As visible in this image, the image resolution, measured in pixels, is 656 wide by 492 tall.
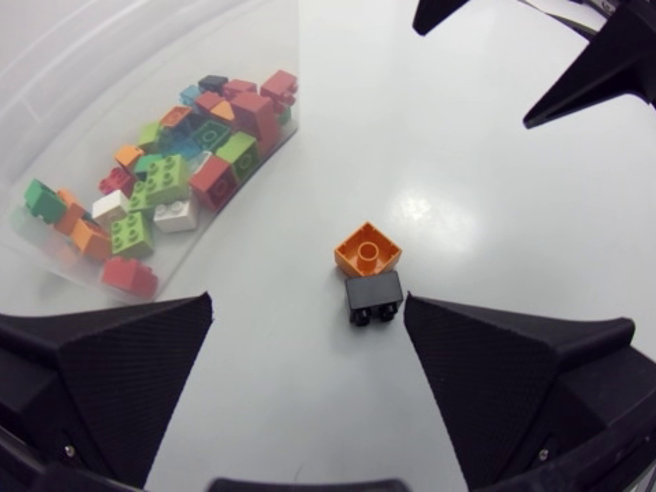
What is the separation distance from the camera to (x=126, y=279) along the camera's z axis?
0.564ft

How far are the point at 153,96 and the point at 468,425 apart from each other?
0.184 meters

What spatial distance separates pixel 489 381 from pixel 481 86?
37.1 cm

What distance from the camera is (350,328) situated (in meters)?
0.197

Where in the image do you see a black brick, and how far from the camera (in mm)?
[376, 295], 174 mm

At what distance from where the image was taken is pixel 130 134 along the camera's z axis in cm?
12.4

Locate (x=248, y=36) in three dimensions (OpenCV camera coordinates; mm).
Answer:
(-49, -131, 157)

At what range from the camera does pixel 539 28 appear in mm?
437

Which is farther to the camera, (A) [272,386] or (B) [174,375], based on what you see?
(A) [272,386]

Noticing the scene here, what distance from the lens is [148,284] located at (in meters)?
0.195

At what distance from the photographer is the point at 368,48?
36.0 centimetres

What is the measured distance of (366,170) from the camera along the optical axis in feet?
0.839

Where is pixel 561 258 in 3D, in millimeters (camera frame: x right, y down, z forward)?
(196, 15, 207)

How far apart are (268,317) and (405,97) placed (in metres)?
0.262

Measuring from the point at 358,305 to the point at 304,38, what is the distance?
1.315 feet

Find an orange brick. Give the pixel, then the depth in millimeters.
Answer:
(369, 249), 204 millimeters

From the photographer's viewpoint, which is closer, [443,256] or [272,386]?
[272,386]

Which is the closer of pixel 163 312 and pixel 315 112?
pixel 163 312

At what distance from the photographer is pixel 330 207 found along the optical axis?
0.791 ft
